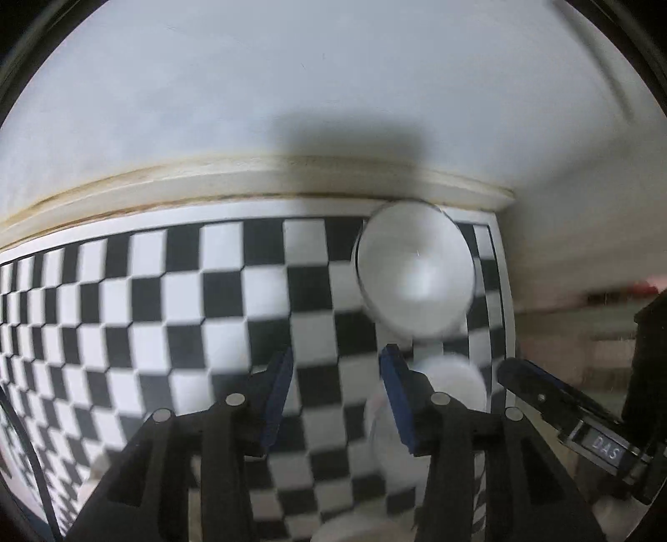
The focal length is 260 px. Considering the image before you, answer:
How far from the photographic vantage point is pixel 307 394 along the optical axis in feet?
0.702

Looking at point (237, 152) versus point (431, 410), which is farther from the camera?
point (237, 152)

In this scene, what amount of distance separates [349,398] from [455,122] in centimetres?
25.4

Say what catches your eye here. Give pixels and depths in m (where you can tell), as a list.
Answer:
- checkered cloth [167,300]: 0.193 m
- small white bowl [415,271]
- cream ledge [250,179]: 0.200 m
- pale wall [292,84]: 0.113 m

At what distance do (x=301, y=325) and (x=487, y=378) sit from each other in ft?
0.812

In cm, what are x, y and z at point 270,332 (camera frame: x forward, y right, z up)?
(21.4, -5.4, -4.5)

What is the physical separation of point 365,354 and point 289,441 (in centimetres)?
11.2

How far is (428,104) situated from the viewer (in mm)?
133

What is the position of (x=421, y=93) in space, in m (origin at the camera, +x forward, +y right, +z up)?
(0.123, 0.056, 0.120)

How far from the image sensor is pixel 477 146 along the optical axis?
0.178 metres

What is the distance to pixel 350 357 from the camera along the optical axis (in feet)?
0.750

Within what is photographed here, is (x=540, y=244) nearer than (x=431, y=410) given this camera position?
No

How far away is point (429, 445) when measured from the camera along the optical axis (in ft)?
0.206

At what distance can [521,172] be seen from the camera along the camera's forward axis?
211 millimetres

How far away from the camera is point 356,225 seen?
0.814ft

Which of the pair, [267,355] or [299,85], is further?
[267,355]

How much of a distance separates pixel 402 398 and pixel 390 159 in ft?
0.644

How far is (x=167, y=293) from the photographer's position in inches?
7.63
